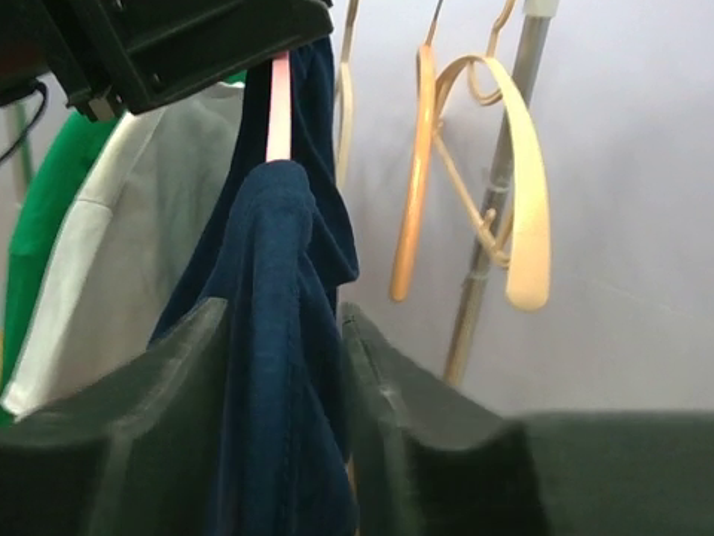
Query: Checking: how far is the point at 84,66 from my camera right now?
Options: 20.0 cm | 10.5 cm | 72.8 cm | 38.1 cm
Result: 20.0 cm
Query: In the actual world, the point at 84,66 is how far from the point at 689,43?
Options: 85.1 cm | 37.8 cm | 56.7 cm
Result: 56.7 cm
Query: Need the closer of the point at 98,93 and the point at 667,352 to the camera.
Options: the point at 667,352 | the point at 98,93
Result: the point at 98,93
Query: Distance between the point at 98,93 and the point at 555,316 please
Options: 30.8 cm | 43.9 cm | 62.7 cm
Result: 62.7 cm
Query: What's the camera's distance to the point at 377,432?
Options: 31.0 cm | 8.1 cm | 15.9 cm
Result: 8.1 cm
